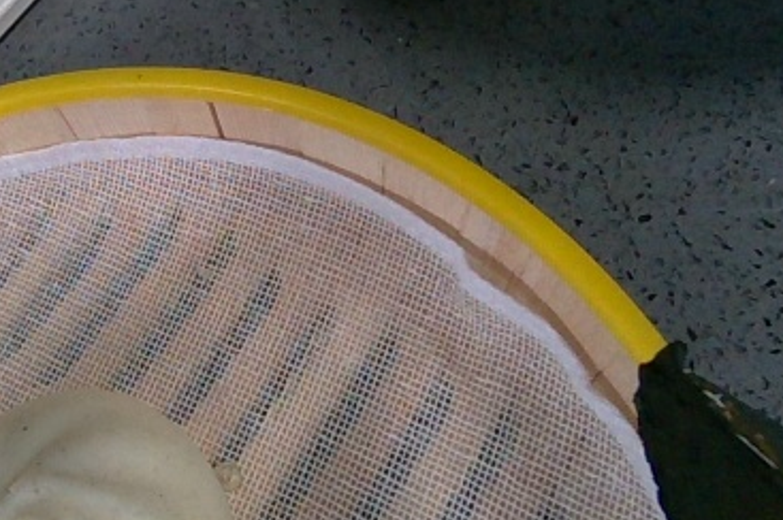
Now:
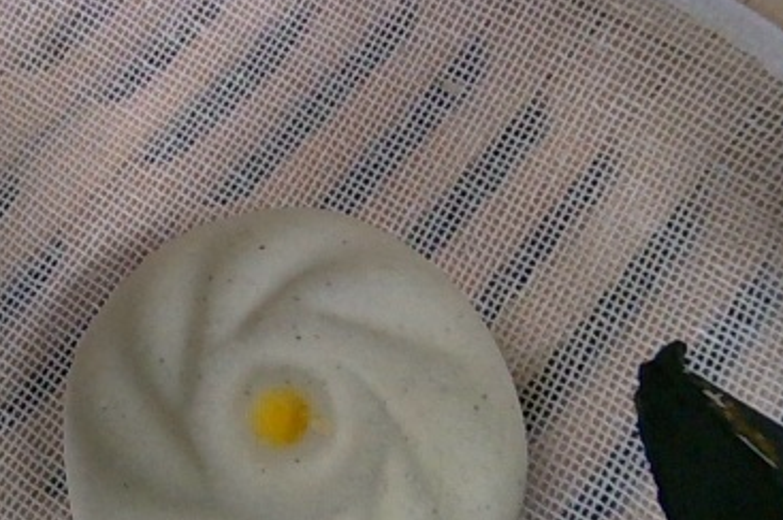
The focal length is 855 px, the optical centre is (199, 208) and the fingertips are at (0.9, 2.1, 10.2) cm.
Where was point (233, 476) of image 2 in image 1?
out of view
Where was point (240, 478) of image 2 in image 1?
out of view
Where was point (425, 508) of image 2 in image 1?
out of view
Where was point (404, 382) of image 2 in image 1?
[112, 513]
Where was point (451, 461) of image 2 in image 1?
out of view
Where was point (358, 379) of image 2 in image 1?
[77, 515]
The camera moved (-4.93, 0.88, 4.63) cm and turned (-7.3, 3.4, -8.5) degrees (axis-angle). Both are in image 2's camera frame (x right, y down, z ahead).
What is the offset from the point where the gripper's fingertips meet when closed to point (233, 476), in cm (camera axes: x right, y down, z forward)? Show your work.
In image 1: out of view, so can't triangulate
Depth by eye ≈ 8.9 cm
Right of the camera = (x − centre x) × depth ÷ focal length = (233 − 199) × 8.9 ÷ 855 = 0.4 cm
Down from the camera = (y − centre y) × depth ÷ focal length = (476 − 208) × 8.9 ÷ 855 = 2.8 cm
Offset = (right, down, depth) − fingertips = (0.4, 2.8, 8.9) − (0.9, 2.1, 10.2) = (-0.5, 0.7, -1.3) cm
Between the fingers? yes
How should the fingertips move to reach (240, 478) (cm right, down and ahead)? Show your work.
In image 1: out of view, so can't triangulate
Depth by eye ≈ 8.9 cm
Right of the camera = (x − centre x) × depth ÷ focal length = (240 − 199) × 8.9 ÷ 855 = 0.4 cm
Down from the camera = (y − centre y) × depth ÷ focal length = (478 − 208) × 8.9 ÷ 855 = 2.8 cm
Offset = (right, down, depth) − fingertips = (0.4, 2.8, 8.9) − (0.9, 2.1, 10.2) = (-0.5, 0.7, -1.3) cm
Between the fingers? yes
